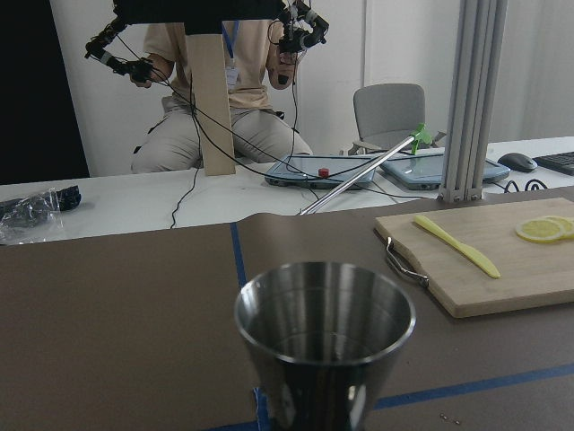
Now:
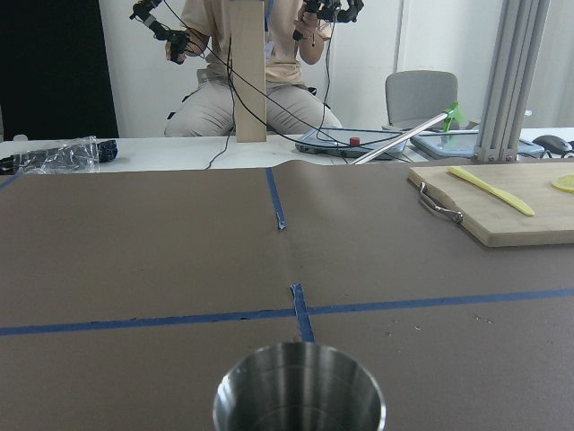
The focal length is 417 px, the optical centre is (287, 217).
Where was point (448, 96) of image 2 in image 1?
[416, 108]
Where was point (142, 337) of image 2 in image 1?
out of view
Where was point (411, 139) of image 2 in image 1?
[380, 165]
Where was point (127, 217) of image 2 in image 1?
[83, 303]
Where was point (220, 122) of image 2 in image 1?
[188, 153]
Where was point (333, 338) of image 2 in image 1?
out of view
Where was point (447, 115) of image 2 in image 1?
[414, 138]
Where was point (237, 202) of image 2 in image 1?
[199, 273]
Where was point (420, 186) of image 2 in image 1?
[386, 241]
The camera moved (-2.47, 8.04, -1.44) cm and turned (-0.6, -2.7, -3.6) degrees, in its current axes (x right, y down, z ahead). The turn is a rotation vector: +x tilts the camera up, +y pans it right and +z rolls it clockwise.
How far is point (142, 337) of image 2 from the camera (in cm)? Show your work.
Match in image 1: out of view, so can't triangulate
Estimated depth ≈ 31.5 cm
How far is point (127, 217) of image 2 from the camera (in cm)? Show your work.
Match in image 1: (83, 303)
Lens distortion: small
Corrected for the turn = (83, 303) rotated by (0.6, 2.7, 3.6) degrees = (102, 285)
Shift in y = 285 - 217 = 68 px
Pixels from centre = 285 - 217 = 68 px
Depth = (focal length × move down - pixels from centre × move ahead) / shift = (417 × 8.04 - 68 × (-1.44)) / 68 = (3352.68 - (-97.92)) / 68 = 3450.6 / 68 = 50.7 cm
